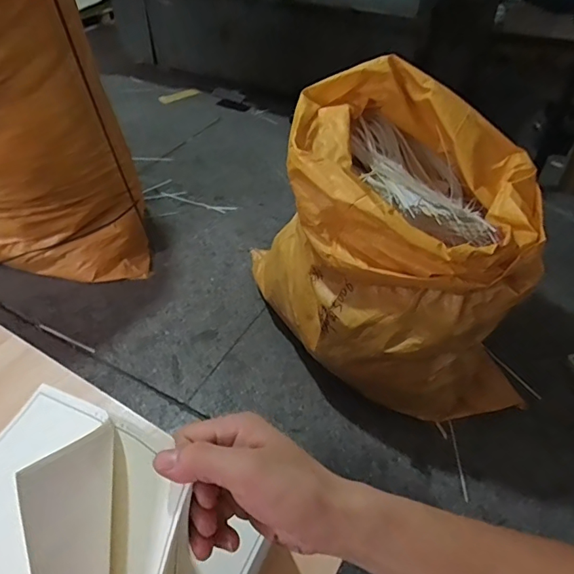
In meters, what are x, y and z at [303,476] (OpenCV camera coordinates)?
(0.010, 0.115, 0.278)

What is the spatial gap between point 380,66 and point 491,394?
1.065 meters

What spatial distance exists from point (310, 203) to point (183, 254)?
34.08 inches

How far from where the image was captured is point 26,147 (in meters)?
1.453

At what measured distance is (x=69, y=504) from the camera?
279 mm

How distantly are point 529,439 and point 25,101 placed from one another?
5.998ft

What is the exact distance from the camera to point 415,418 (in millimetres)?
1362

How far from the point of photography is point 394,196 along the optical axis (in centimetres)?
119.1

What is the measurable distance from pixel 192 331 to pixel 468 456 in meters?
0.944

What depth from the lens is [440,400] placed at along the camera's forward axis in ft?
4.407

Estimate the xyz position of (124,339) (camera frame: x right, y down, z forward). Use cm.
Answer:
(-53.4, 17.2, 151.3)

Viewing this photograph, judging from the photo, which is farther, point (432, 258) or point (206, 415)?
point (206, 415)

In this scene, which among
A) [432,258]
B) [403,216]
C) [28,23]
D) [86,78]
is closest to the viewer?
[432,258]

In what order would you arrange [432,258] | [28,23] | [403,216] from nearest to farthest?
[432,258]
[403,216]
[28,23]

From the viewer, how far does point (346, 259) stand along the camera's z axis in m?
1.103

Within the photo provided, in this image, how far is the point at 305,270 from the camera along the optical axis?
1.274 meters

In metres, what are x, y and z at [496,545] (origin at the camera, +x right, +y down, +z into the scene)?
(0.140, 0.173, 0.307)

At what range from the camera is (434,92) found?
1360 millimetres

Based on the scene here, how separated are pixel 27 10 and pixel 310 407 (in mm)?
1365

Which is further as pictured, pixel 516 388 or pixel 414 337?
pixel 516 388

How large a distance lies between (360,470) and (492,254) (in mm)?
654

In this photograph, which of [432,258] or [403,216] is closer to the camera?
[432,258]

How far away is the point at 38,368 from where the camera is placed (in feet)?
1.776
